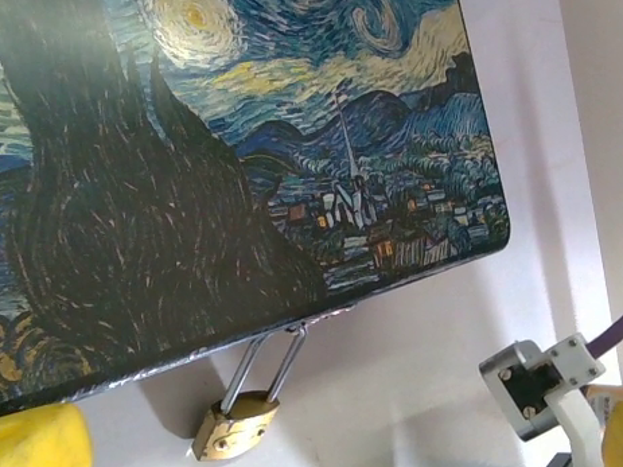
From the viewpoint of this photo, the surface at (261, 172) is 6.1 in away.
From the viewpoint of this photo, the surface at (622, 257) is 24.4 in away.
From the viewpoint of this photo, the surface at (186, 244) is 5.3 in away.
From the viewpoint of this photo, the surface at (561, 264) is 19.1 in away.
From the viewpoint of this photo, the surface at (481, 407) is 14.2 in away.
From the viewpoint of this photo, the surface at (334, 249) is 6.7 in away.
